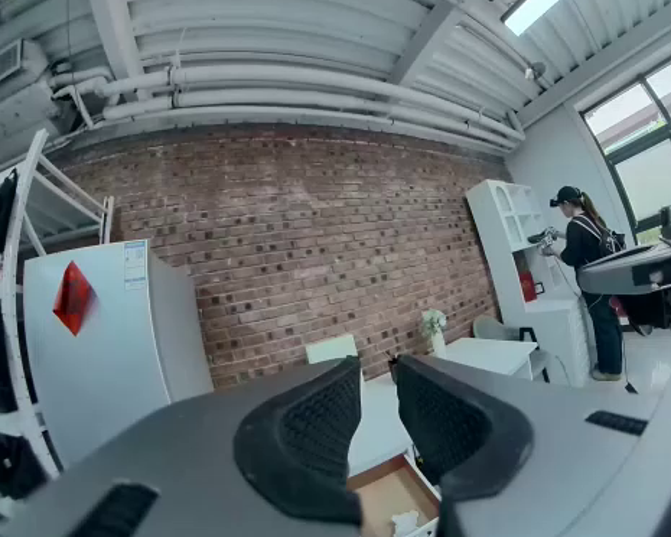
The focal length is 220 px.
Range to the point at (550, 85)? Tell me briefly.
Roughly 1.34 m from the viewpoint.
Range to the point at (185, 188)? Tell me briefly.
Roughly 1.14 m from the viewpoint.
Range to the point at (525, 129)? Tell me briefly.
Roughly 1.87 m from the viewpoint.
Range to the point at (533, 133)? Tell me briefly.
Roughly 1.80 m from the viewpoint.
